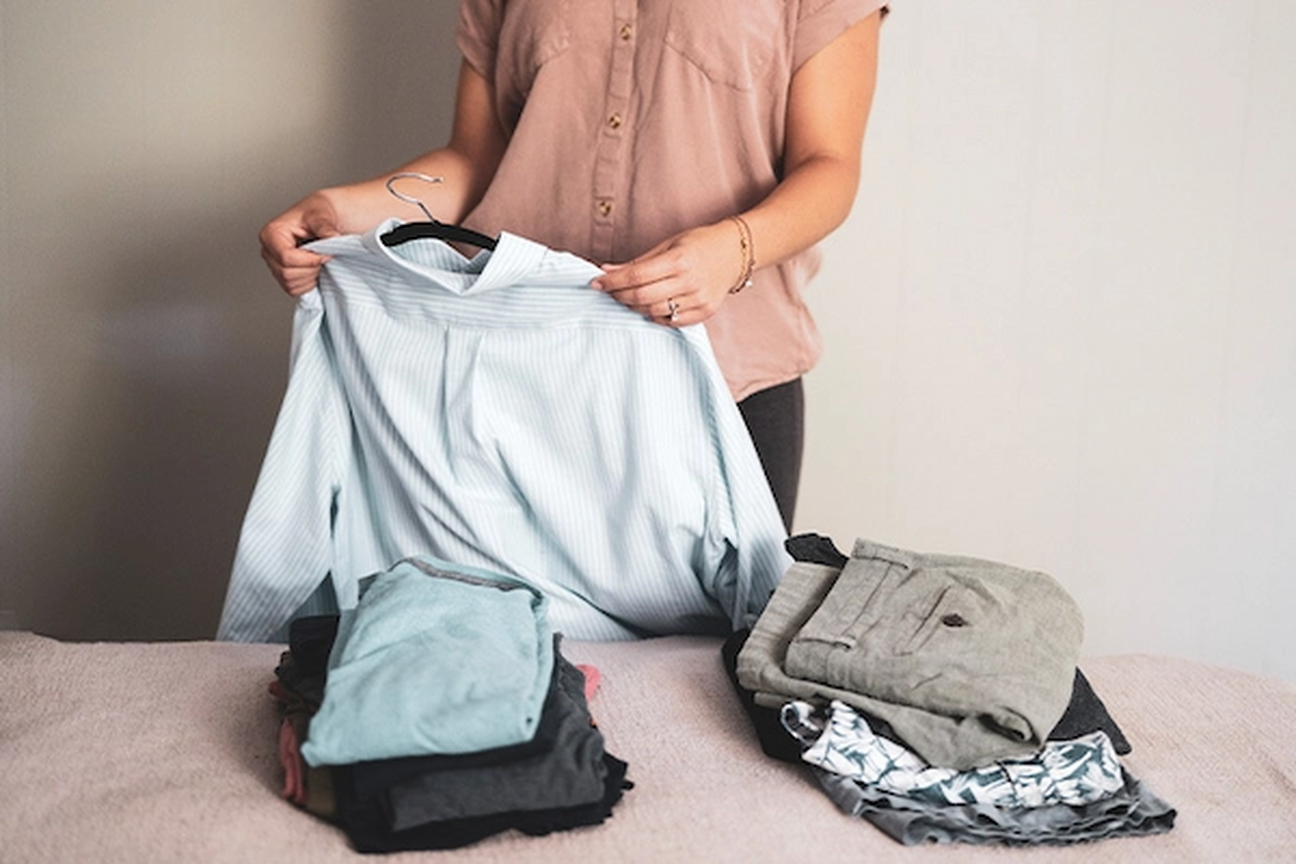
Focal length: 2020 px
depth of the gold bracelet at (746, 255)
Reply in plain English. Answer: The camera is separated from the gold bracelet at (746, 255) by 188.8 cm.
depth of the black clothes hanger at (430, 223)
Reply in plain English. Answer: The camera is separated from the black clothes hanger at (430, 223) by 186.1 cm.
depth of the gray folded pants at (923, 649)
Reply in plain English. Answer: The camera is separated from the gray folded pants at (923, 649) by 160.3 cm.
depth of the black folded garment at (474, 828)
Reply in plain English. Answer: The camera is separated from the black folded garment at (474, 828) by 146.3 cm.
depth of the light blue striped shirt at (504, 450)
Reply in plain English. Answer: The camera is separated from the light blue striped shirt at (504, 450) by 187.2 cm.
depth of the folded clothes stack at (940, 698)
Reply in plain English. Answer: The camera is separated from the folded clothes stack at (940, 698) by 156.7 cm.
